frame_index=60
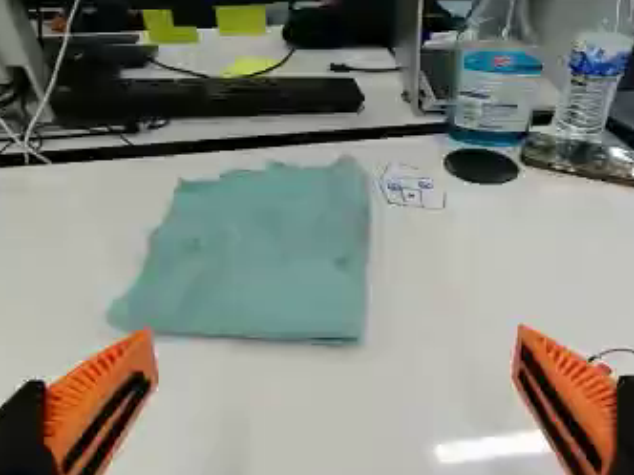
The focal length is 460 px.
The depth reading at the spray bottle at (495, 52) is 53.9 centimetres.
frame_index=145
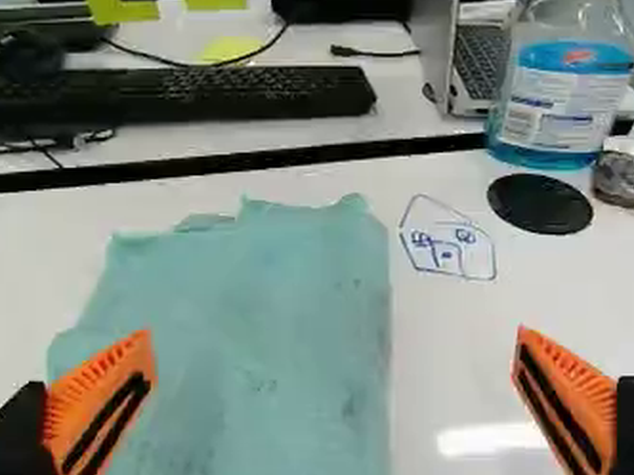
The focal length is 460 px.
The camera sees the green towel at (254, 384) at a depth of 26.6 centimetres.
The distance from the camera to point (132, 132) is 50.6 centimetres.
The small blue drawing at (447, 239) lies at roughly 37.6 centimetres from the camera.
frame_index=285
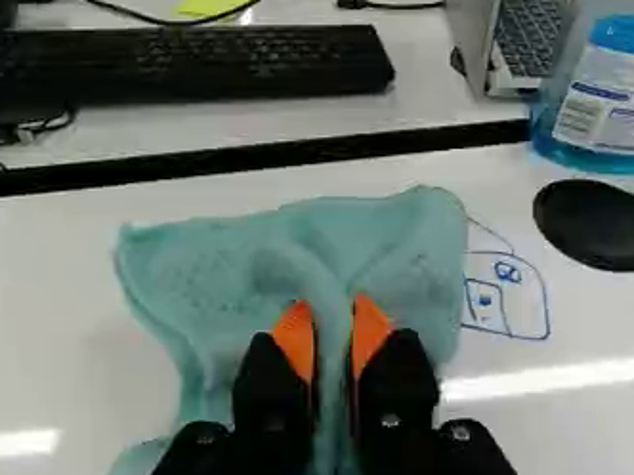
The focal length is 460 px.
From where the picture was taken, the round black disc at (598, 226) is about 31.9 centimetres away.
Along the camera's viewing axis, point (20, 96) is 39.9 centimetres out.
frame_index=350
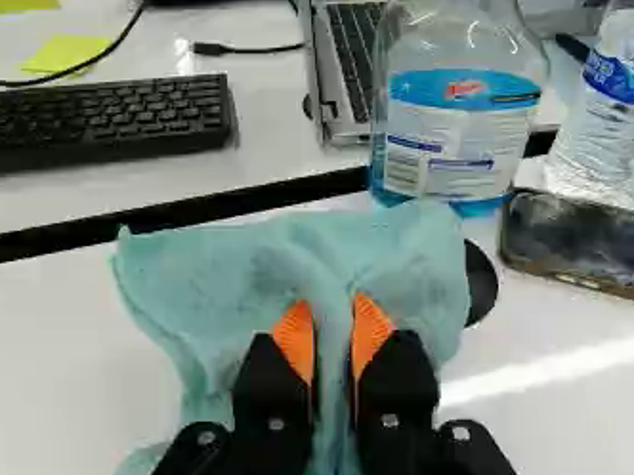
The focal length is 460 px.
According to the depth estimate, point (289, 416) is 12.6 centimetres from the camera.
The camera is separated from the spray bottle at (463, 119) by 28.6 centimetres.
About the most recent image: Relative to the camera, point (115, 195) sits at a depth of 37.8 centimetres.
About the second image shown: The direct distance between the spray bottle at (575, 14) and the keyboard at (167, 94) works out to 40.4 centimetres.
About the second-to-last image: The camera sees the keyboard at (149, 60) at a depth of 42.1 centimetres.
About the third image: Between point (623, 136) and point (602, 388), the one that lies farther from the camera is point (623, 136).
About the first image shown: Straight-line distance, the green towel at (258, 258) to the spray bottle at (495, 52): 37.9 centimetres.
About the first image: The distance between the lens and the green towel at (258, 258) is 41.3 centimetres.
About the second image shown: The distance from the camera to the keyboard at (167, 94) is 51.0 centimetres.
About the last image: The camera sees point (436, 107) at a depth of 28.5 centimetres.
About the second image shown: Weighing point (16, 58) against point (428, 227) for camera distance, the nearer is point (428, 227).
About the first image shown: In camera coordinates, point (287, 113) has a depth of 69.3 centimetres.
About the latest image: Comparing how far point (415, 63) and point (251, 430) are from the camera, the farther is point (415, 63).
